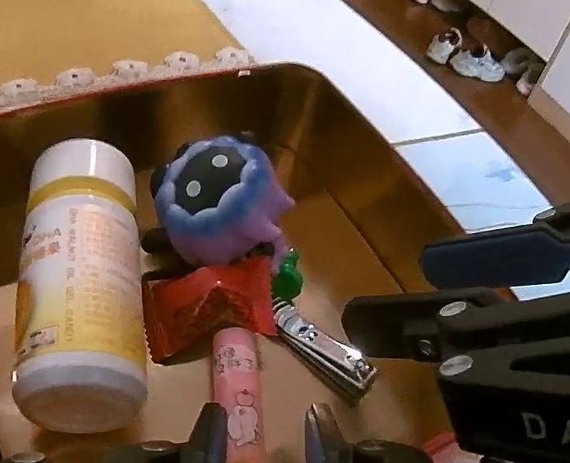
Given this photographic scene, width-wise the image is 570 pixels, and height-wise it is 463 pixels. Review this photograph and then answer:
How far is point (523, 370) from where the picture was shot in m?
0.097

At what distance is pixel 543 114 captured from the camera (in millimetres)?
1923

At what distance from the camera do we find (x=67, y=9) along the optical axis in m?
0.381

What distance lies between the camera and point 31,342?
0.535 ft

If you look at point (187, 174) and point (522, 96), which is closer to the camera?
point (187, 174)

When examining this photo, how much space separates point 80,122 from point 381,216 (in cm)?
13.7

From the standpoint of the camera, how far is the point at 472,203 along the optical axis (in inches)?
13.26

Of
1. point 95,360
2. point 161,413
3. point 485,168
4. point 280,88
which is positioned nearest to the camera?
point 95,360

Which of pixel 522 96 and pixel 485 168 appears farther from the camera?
pixel 522 96

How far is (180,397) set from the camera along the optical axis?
214 mm

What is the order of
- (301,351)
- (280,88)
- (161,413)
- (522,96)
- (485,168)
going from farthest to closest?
(522,96), (485,168), (280,88), (301,351), (161,413)

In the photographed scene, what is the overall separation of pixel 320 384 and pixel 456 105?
259mm

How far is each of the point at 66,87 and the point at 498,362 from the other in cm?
29.6

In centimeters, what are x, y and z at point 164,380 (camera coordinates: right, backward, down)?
(-4.6, -21.7, 5.7)

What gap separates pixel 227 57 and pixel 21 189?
7.24 inches

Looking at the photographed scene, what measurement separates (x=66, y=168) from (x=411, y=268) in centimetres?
15.0

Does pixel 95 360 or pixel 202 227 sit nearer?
pixel 95 360

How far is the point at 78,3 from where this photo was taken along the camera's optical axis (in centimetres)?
38.8

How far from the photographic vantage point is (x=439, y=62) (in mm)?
1993

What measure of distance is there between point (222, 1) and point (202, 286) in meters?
0.296

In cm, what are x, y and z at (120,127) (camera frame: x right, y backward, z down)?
(-7.1, -24.6, -4.6)

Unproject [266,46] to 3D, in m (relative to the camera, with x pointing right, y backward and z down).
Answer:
(-0.012, -0.400, -0.130)

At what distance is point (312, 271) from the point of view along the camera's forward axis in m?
0.270
